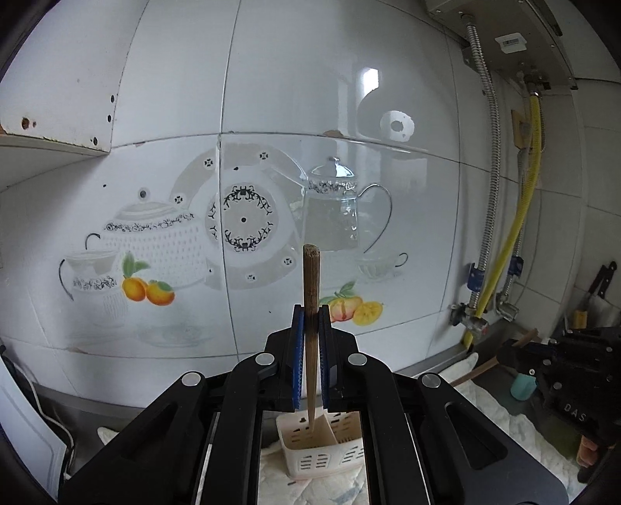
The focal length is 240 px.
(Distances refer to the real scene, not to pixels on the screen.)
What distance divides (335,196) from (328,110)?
0.316 ft

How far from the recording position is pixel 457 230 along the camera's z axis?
330mm

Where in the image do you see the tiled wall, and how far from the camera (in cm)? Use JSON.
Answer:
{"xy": [272, 155], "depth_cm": 22.1}

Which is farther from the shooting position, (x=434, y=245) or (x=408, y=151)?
(x=434, y=245)

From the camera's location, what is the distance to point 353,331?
31.1 centimetres

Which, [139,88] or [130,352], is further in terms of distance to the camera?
[130,352]

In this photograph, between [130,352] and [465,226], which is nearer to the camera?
[130,352]

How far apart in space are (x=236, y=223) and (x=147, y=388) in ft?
0.896

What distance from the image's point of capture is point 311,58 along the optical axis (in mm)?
201

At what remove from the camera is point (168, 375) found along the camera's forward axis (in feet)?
0.799

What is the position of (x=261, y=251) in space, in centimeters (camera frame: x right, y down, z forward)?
(-5.3, 0.0, 24.3)

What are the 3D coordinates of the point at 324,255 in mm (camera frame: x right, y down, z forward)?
(13, 5, 267)

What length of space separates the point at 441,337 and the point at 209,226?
43.5cm

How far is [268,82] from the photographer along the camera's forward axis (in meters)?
0.197

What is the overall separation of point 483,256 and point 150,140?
1.550 ft

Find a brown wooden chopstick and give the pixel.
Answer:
(311,280)

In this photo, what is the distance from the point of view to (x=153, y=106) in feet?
0.543

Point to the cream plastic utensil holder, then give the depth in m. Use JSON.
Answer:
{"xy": [311, 455], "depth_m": 0.214}

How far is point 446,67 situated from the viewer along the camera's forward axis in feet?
0.820

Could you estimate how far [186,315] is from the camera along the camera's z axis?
234 millimetres
